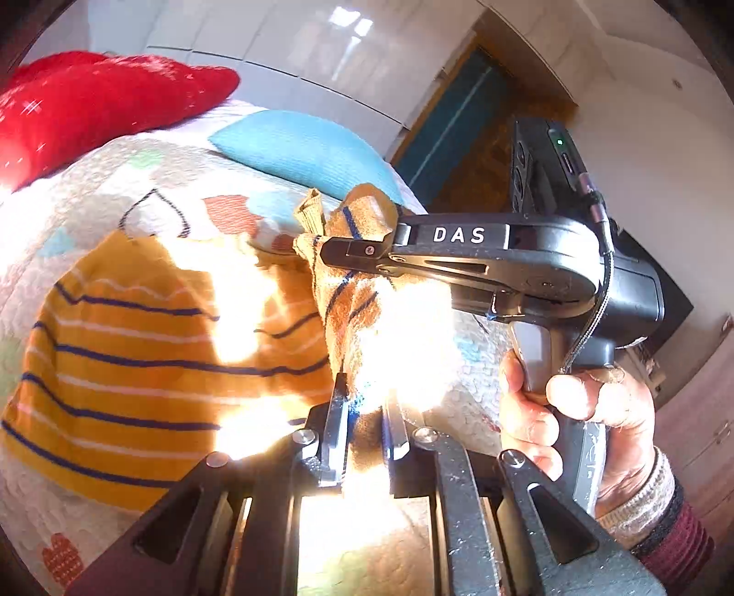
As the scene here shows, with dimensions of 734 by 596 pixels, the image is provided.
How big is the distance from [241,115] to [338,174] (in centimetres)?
69.3

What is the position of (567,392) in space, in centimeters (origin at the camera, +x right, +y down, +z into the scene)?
(8.8, 3.7, 9.5)

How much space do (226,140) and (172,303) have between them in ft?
1.19

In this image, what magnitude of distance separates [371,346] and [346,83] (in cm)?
206.1

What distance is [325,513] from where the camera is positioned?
153mm

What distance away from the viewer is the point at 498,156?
2358 mm

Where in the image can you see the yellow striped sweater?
(138,367)

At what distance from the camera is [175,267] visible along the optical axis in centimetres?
23.1

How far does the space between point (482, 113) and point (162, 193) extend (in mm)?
3379

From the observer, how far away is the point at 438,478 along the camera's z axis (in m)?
0.06

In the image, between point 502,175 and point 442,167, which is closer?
point 502,175

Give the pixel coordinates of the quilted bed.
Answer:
(92, 184)

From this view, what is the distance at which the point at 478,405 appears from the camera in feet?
1.09

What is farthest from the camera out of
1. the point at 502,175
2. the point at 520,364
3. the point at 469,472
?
the point at 502,175

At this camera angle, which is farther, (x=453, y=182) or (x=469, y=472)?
(x=453, y=182)

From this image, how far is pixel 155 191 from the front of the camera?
302 millimetres

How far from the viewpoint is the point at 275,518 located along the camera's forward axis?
46 mm

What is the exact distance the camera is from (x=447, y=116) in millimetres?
2482

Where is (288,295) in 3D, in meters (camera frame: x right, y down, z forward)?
(-0.079, -0.011, 0.289)
